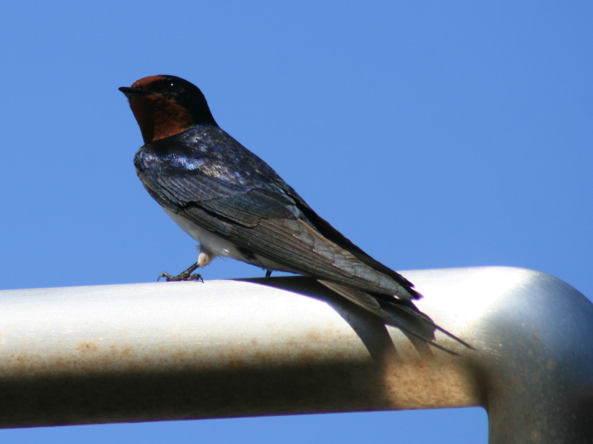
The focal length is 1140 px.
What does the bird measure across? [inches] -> 1.9 inches
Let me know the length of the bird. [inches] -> 6.3 inches
